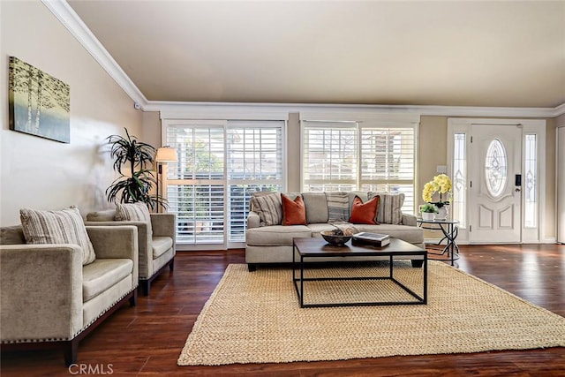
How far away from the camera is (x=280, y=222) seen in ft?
12.4

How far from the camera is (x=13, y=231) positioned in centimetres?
180

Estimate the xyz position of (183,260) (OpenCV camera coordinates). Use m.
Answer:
(-1.38, 0.99, 3.95)

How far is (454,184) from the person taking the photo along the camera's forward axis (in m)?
4.80

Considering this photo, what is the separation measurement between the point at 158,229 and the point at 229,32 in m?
2.32

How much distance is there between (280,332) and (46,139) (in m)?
2.36

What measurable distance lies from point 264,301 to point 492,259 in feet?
10.9

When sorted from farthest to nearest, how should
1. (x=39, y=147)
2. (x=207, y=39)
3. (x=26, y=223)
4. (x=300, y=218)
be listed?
1. (x=300, y=218)
2. (x=207, y=39)
3. (x=39, y=147)
4. (x=26, y=223)

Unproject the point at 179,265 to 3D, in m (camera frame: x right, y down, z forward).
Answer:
(-1.33, 1.00, 3.68)

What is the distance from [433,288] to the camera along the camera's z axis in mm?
2746

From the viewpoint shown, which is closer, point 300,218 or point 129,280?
point 129,280

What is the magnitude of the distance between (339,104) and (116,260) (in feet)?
12.4

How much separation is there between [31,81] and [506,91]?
554 cm

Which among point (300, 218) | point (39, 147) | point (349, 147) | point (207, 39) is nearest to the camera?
point (39, 147)

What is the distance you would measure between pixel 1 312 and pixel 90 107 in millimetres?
2159

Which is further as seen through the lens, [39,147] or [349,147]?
[349,147]

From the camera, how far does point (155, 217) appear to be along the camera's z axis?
11.1 feet

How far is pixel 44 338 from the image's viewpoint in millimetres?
1577

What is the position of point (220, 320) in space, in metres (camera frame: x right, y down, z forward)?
(-0.47, 0.98, 2.12)

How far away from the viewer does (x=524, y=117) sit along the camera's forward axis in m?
4.86

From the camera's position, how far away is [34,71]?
214cm

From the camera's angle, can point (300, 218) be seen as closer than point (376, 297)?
No

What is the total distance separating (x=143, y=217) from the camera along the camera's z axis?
304 centimetres
